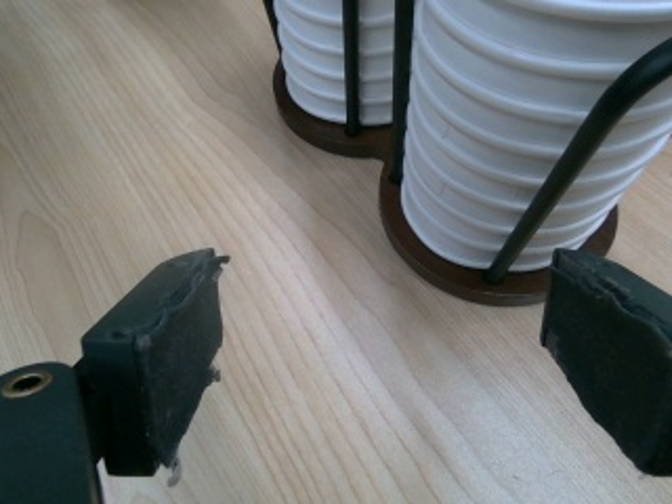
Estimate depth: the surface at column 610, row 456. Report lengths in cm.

It's roughly 16 centimetres from the lens.

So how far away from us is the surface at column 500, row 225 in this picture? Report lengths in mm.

Approximately 159 millimetres.

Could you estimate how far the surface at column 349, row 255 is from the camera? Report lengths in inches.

The surface at column 349, row 255 sits about 8 inches away.

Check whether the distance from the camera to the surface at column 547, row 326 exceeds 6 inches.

no

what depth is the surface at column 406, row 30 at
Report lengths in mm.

The depth is 153 millimetres.

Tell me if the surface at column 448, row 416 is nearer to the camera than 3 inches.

no

